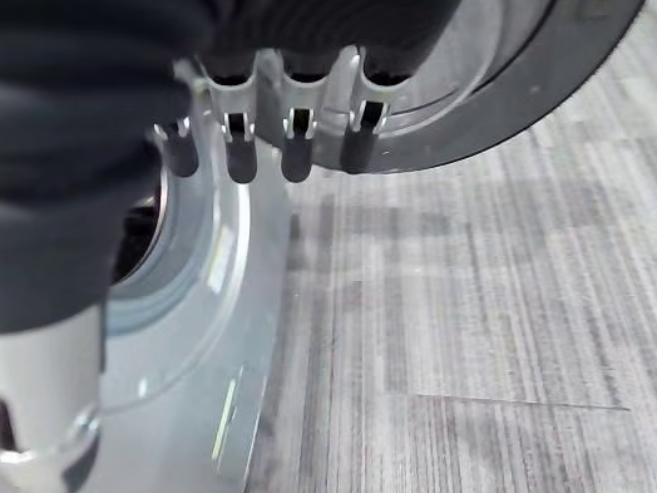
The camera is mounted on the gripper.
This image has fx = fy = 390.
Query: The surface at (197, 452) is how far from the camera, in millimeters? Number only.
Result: 399
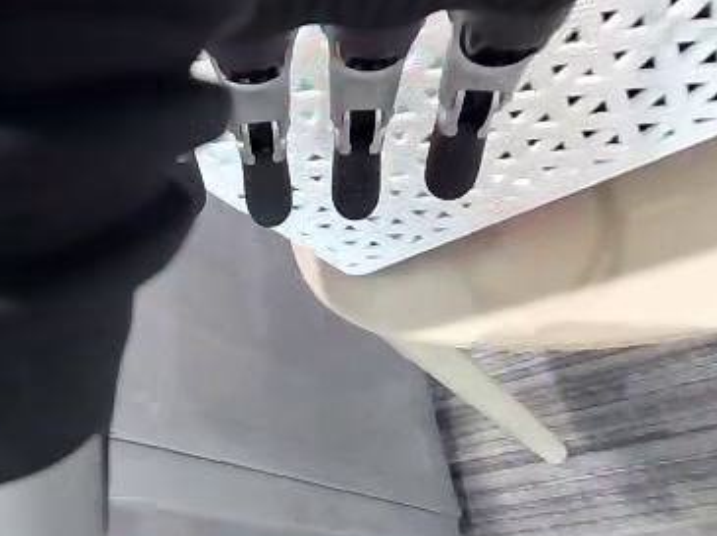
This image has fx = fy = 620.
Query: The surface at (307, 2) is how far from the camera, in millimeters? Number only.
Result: 82
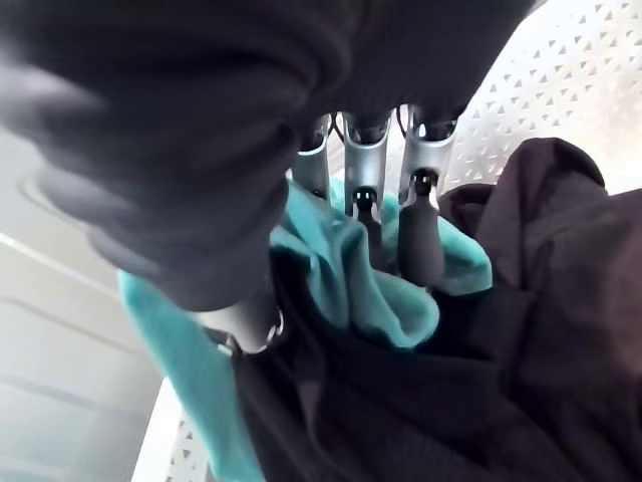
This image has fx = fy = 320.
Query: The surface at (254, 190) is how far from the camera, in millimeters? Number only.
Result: 66
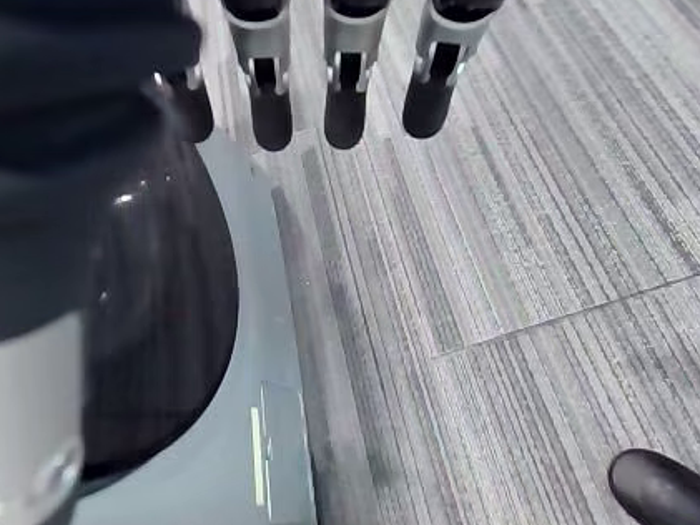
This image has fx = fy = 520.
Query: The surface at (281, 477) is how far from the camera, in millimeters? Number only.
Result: 531
